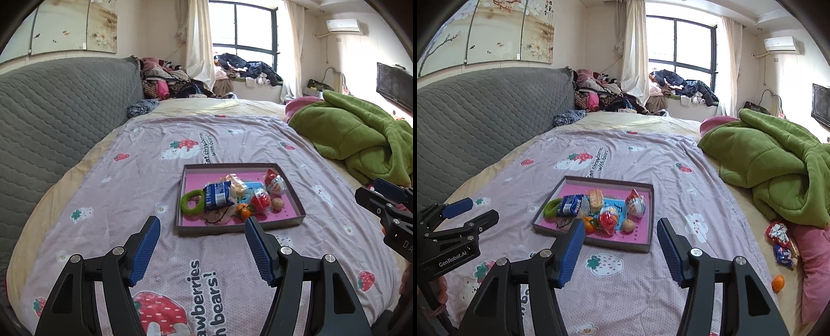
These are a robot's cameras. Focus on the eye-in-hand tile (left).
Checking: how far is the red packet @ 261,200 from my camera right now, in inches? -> 13.2 in
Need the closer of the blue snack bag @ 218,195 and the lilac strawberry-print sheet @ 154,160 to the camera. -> the blue snack bag
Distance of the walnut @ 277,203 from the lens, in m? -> 0.352 m
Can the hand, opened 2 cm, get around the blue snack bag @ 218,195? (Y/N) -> N
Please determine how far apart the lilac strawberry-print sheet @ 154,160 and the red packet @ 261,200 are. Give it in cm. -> 38.4 cm
